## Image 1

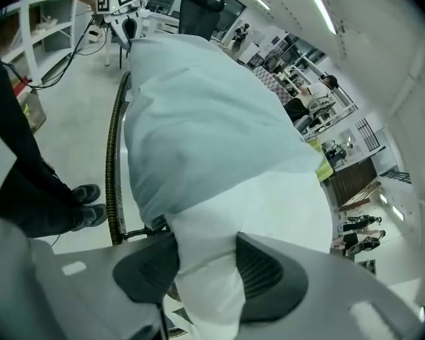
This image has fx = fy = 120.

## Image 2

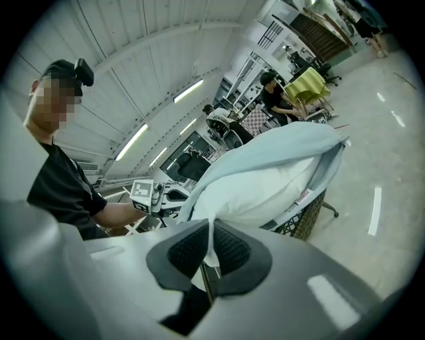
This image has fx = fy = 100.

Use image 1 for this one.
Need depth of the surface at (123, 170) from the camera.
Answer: approximately 72.2 cm
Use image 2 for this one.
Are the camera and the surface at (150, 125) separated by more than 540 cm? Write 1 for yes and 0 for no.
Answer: 0
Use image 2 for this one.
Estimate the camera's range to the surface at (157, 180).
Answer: approximately 495.9 cm
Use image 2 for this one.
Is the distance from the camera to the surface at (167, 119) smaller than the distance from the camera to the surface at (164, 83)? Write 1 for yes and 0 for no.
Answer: 0
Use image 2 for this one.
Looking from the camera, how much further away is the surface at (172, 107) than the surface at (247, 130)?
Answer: approximately 69.7 cm
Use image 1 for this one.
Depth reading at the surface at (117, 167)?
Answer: approximately 17.0 cm
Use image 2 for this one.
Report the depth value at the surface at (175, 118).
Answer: approximately 380.8 cm
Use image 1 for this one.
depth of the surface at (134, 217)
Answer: approximately 63.9 cm
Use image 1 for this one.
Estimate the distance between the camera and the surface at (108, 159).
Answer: approximately 15.6 cm
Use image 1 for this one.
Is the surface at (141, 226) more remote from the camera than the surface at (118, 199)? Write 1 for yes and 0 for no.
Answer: 1
